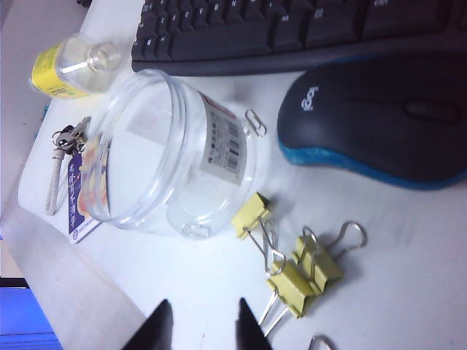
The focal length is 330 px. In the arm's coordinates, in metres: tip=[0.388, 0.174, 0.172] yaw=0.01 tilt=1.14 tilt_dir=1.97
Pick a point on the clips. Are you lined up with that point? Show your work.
Clips: at (295, 273)
Where the gripper would land if lowered straight down: (339, 318)
Gap right in the image ≈ -0.016 m
Gap up in the image ≈ 0.020 m
Image right, in the arm's axes = (cos(yaw), sin(yaw)) = (cos(0.01), sin(0.01)) = (1.000, 0.010)
Image up, in the arm's axes = (-sin(yaw), cos(yaw)) = (-0.010, 1.000)
Move = gap right × image right + gap up × image up = -0.016 × (1.000, 0.010) + 0.020 × (-0.010, 1.000) = (-0.016, 0.020) m
Target = tip + move = (0.388, 0.174) + (-0.016, 0.020) = (0.372, 0.194) m
Distance to move = √((-0.016)² + 0.020²) = 0.026 m
Lined up (within 0.02 m)? 0.026 ≥ 0.02, so no
